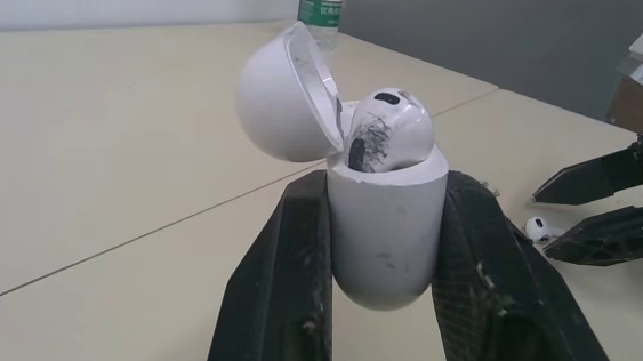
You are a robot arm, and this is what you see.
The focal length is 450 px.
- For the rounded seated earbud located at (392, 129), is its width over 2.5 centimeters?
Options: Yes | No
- No
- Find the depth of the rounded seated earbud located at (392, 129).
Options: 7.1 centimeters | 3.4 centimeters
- 7.1 centimeters
